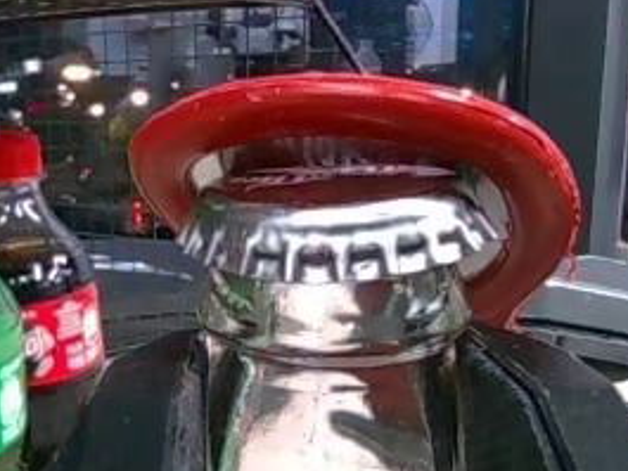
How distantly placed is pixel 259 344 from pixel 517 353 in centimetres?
2.4

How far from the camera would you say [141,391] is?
0.270 feet

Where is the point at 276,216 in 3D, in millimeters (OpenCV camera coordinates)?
(-3, -2, 84)

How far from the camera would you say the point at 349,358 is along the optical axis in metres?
0.087

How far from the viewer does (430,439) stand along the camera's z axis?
8.8cm

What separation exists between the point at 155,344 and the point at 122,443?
0.066ft

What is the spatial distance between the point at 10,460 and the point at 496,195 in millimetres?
257

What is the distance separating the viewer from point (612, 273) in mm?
156

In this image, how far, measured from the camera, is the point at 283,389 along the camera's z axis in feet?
0.290

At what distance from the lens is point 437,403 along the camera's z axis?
0.089 metres

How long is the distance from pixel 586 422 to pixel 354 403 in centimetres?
2.2

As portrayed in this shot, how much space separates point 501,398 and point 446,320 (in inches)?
0.42

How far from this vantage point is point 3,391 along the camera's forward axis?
0.295 metres

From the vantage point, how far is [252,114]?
86 mm

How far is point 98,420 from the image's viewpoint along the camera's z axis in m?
0.076

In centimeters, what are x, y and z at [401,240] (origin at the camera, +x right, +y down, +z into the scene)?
(0.8, 0.0, 8.3)

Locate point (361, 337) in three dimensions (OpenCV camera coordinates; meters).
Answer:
(0.004, 0.009, 0.086)
